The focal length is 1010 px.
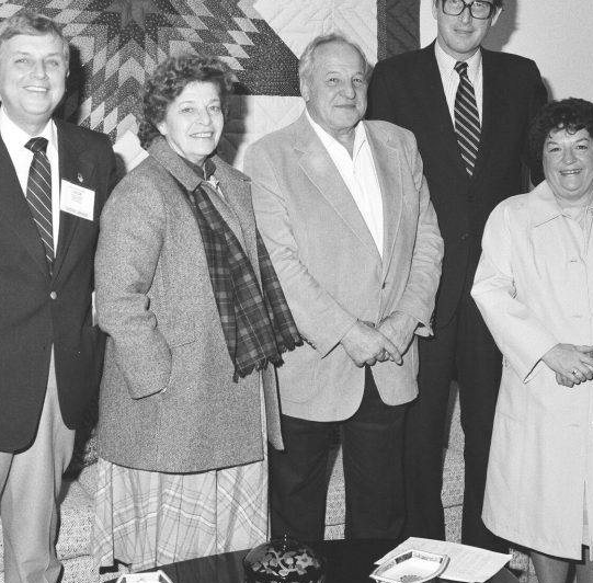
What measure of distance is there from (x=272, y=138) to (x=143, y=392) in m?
0.77

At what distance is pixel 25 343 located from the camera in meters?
2.17

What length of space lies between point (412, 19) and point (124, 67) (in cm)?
108

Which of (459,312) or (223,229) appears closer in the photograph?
(223,229)

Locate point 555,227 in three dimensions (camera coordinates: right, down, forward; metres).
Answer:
(0.66, -0.17, 2.57)

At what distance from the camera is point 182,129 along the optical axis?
2.31 meters

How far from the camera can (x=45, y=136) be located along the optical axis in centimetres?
226

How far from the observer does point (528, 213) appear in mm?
2597

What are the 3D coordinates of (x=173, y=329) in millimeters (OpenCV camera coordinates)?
(-276, 84, 2281)

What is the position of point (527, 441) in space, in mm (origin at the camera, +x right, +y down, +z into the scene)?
(587, 377, 2589)

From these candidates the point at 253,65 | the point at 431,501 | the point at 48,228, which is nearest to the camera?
the point at 48,228

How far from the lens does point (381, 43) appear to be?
3.58 metres

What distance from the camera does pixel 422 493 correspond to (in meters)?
2.80

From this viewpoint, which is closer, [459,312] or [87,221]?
[87,221]

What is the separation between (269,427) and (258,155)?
69 centimetres

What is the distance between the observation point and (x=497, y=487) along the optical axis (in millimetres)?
2677

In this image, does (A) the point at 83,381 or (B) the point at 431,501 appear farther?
(B) the point at 431,501

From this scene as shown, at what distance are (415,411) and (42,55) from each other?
4.42 feet

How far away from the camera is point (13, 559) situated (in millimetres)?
2314

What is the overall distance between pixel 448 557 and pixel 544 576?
2.03ft

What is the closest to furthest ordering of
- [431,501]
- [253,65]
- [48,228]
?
[48,228], [431,501], [253,65]

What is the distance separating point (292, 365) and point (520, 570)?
4.06 feet

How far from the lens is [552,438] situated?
2545 millimetres
